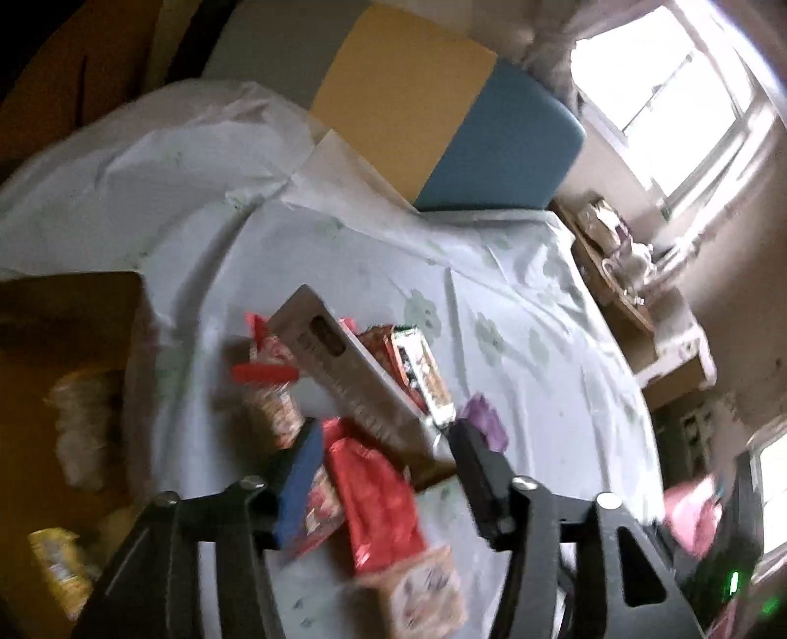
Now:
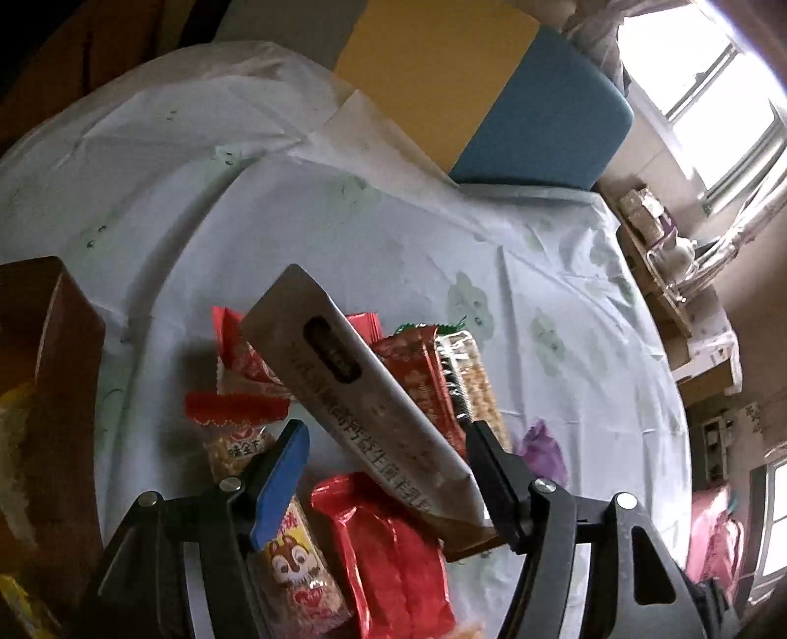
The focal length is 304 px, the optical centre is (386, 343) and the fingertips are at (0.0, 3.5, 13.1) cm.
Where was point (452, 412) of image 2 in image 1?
[406, 379]
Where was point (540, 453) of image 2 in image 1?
[481, 417]
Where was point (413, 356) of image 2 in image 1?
[378, 343]
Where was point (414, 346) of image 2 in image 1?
[378, 337]
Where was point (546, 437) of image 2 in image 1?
[484, 404]
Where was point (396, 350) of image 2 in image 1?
[366, 340]
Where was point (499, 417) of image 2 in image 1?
[445, 389]
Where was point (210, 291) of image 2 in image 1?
[239, 304]
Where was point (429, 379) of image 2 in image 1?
[388, 358]
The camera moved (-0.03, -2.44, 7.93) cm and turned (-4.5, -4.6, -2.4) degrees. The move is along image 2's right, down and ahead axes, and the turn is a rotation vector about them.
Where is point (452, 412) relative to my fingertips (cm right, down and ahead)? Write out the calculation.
Same point in image 1: (406, 379)
Lens distortion: small
With the camera's turn undone = (406, 379) rotated by (4.5, 4.6, 2.4) degrees = (429, 356)
Parallax in y = 356 - 412 = -56 px
Pixels from centre = 356 - 343 = 13 px
Depth = (focal length · move down - pixels from centre · move ahead) / parallax = (304 · (-2.44) - 13 · 7.93) / (-56) = (-741.76 - 103.09) / (-56) = -844.85 / (-56) = 15.1 cm
Right of the camera = (x - centre x) · depth / focal length = (452 - 386) · 15.1 / 304 = 3.3 cm
Down from the camera = (y - centre y) · depth / focal length = (412 - 343) · 15.1 / 304 = 3.4 cm
Offset = (right, down, depth) - fingertips = (3.3, 3.4, 15.1) - (0.0, 3.5, 13.1) = (3.3, -0.1, 2.0) cm
Would closing now pinch that exact spot? no
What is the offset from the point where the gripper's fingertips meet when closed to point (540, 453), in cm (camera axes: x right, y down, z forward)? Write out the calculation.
Same point in image 1: (481, 417)
Lens distortion: too large to triangulate
Estimated depth ≈ 16.5 cm
Right of the camera ≈ 9.8 cm
Down from the camera ≈ 7.0 cm
Offset = (right, down, depth) - fingertips = (9.8, 7.0, 16.5) - (0.0, 3.5, 13.1) = (9.8, 3.5, 3.4) cm
Would closing now pinch that exact spot? no
